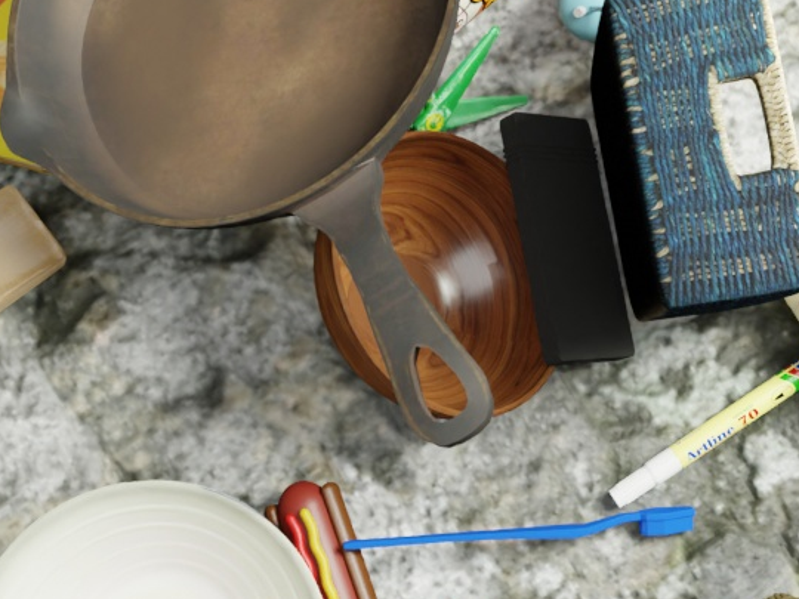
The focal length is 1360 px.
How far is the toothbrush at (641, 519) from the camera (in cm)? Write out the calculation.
Edge pixels: (343, 546), (695, 519)
Real span across the line of sight ≈ 18.3 cm
Span in pixels = √((695 − 343)² + (546 − 519)²) = 353 px
Depth = focal length × real span / span in pixels = 1360 × 18.3 / 353 = 70.5 cm
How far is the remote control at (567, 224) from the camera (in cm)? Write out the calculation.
Edge pixels: (541, 113), (588, 363)
Real span across the line of sight ≈ 13.4 cm
Span in pixels = √((588 − 541)² + (363 − 113)²) = 254 px
Depth = focal length × real span / span in pixels = 1360 × 13.4 / 254 = 71.7 cm
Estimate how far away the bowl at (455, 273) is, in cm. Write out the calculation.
Edge pixels: (435, 133), (437, 418)
Real span across the line of sight ≈ 14.5 cm
Span in pixels = √((437 − 435)² + (418 − 133)²) = 285 px
Depth = focal length × real span / span in pixels = 1360 × 14.5 / 285 = 69.2 cm
